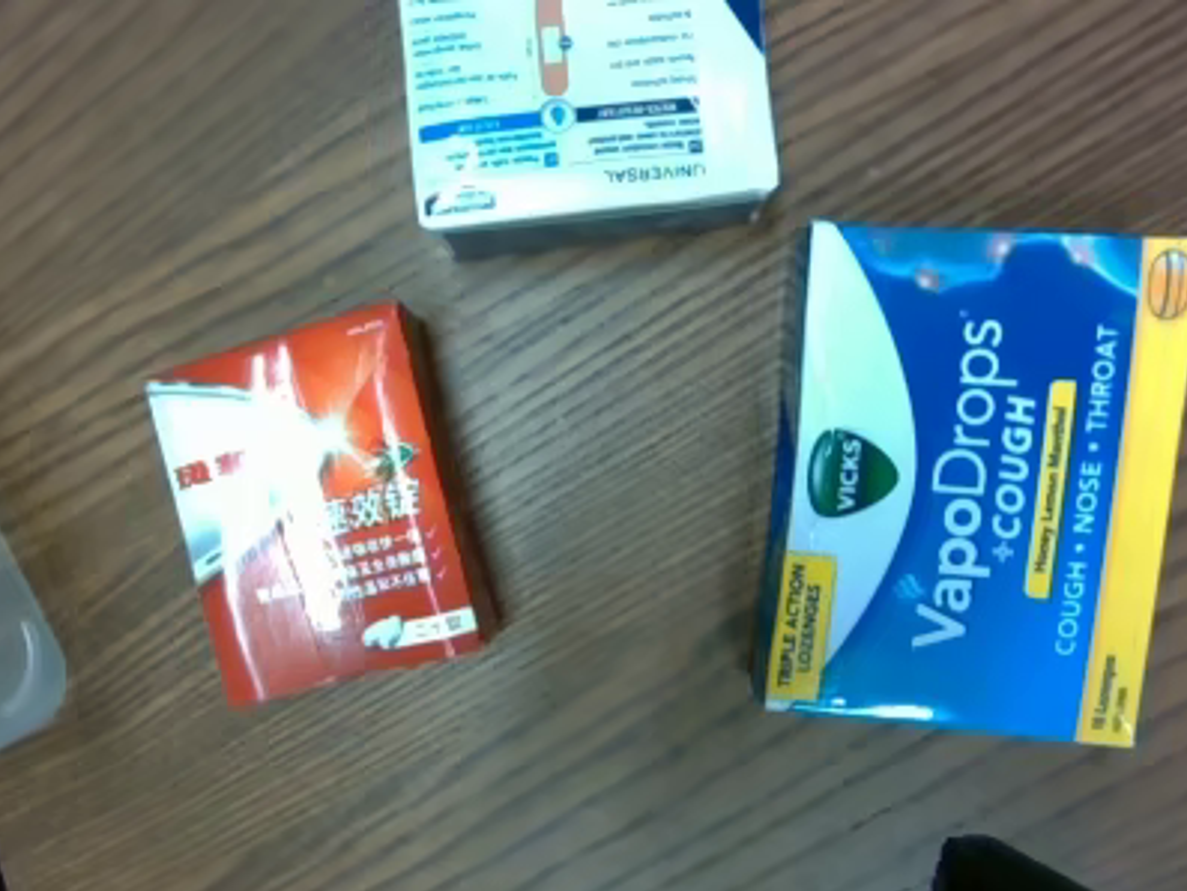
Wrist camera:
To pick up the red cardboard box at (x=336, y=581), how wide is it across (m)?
0.067
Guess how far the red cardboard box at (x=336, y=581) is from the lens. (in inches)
9.4
